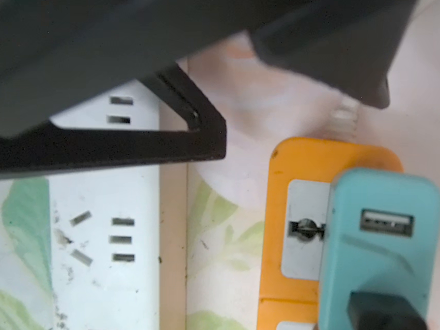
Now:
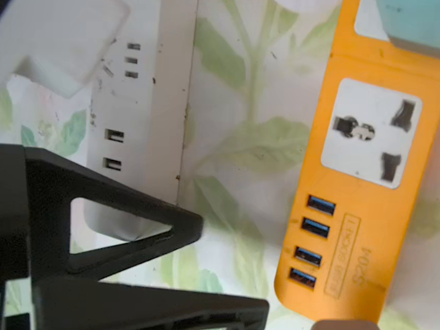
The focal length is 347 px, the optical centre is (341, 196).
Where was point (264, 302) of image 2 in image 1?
out of view
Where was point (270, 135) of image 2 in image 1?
[184, 322]
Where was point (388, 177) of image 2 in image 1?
out of view
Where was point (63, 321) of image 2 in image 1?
out of view
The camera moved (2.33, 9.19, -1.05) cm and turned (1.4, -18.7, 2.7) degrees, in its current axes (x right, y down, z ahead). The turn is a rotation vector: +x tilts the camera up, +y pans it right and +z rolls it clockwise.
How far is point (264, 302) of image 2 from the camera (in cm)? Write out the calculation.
In image 1: out of view, so can't triangulate
Estimated depth ≈ 14.9 cm
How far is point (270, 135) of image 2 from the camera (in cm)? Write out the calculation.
In image 1: (184, 322)
Lens distortion: small, but non-square pixels can throw off triangulation
Estimated depth ≈ 18.6 cm
